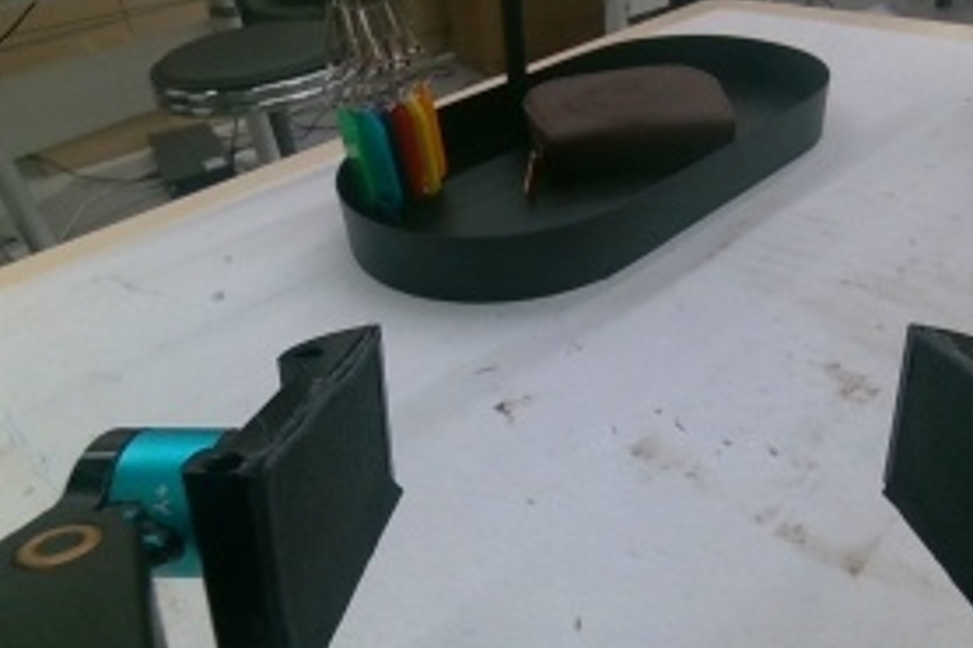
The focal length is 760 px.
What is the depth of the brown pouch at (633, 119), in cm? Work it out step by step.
True size ≈ 10.6 cm
Opposite edges: (528, 131), (734, 109)
Size in the image = √((734 − 528)² + (131 − 109)²) = 207 px
Depth = focal length × true size / size in the image = 760 × 10.6 / 207 = 38.9 cm
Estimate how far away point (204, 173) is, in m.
2.005
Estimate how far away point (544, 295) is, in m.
0.310
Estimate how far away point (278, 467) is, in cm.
7.3
